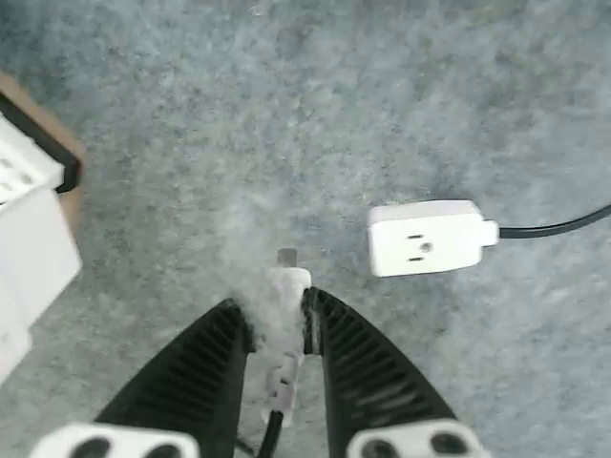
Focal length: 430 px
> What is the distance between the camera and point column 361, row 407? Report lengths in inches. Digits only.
3.4
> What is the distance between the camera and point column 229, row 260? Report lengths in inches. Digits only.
8.6
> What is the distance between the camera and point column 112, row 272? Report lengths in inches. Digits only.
8.7
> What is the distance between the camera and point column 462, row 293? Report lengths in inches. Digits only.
9.1
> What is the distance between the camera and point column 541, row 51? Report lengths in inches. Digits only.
7.1
